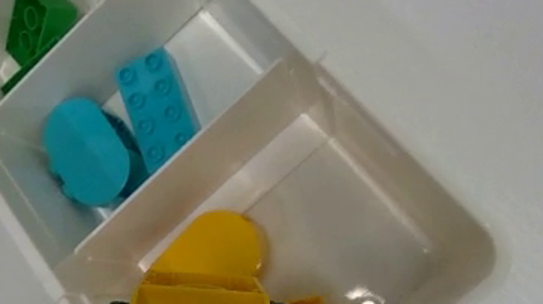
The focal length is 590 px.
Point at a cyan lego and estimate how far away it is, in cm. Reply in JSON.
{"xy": [153, 90], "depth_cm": 31.5}
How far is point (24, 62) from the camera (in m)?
0.358
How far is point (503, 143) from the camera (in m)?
0.279
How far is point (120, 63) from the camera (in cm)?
32.4
